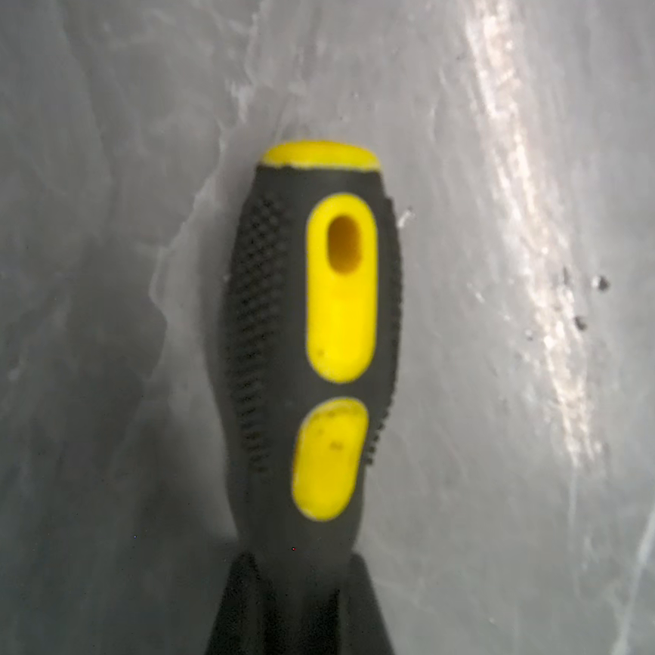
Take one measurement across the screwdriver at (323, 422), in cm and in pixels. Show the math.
True size ≈ 2.2 cm
Edge pixels: (234, 421), (382, 424)
Size in the image = √((382 - 234)² + (424 - 421)²) = 148 px
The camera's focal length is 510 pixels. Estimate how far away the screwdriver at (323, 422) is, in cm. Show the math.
Depth = focal length × true size / size in the image = 510 × 2.2 / 148 = 7.6 cm
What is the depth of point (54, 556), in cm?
9.7
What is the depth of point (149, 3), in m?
0.084
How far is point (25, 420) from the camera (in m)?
0.094
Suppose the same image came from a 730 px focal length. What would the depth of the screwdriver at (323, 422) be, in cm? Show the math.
Depth = focal length × true size / size in the image = 730 × 2.2 / 148 = 10.9 cm
